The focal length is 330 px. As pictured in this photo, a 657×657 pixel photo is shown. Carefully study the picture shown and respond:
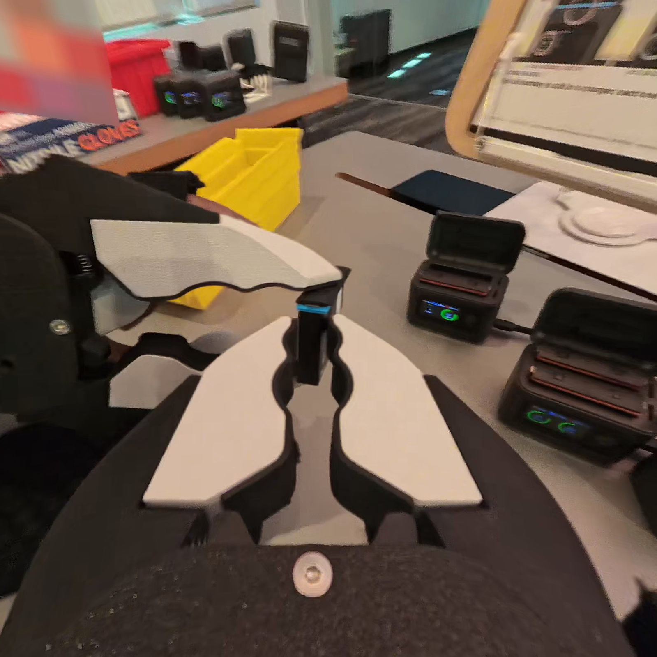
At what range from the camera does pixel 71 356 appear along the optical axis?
11.5cm

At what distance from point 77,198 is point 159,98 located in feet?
2.328

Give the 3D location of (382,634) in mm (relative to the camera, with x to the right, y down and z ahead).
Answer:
(7, 40, 42)

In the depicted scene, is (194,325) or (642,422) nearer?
(642,422)

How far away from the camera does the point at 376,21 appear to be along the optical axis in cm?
378.7

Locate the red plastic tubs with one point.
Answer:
(140,71)

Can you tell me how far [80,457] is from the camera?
24.1cm

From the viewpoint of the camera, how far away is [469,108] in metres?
0.376

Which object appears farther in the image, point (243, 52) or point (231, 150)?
point (243, 52)

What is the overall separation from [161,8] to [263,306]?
4.064 metres

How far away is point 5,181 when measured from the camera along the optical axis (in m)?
0.095

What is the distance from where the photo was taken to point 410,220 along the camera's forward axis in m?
0.469

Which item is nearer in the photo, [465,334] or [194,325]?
[465,334]

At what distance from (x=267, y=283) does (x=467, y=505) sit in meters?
0.097

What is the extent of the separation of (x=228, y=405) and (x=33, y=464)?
270mm

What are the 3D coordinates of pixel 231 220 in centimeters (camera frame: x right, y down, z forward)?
(-3.5, -3.9, 12.0)

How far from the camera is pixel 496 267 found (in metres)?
0.309

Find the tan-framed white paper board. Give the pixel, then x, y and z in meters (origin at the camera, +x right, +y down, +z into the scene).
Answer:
[584, 71], at (0.213, -0.214, 0.296)

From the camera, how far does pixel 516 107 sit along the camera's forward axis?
0.338 meters
